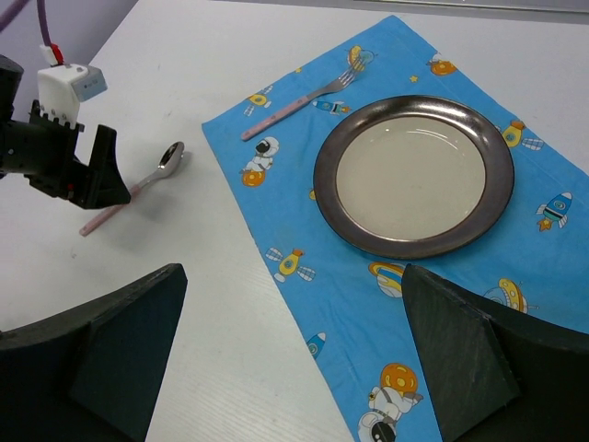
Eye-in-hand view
If this photo were mirrored left-to-right, would the fork at pixel (x=342, y=82) appear on the left or right of the spoon at pixel (x=168, y=165)?
left
To push the plate at pixel (x=414, y=174) out of the shot without it ever being centred, should the camera turn right or left?
left
If you guide a person sharing the camera's view toward the cloth at pixel (x=528, y=264) by clock directions, with 12 straight ahead, is it closer to 3 o'clock or 9 o'clock?
3 o'clock
Would taping a card over the right half of the image leave the cloth at pixel (x=528, y=264) mostly uncovered?
no
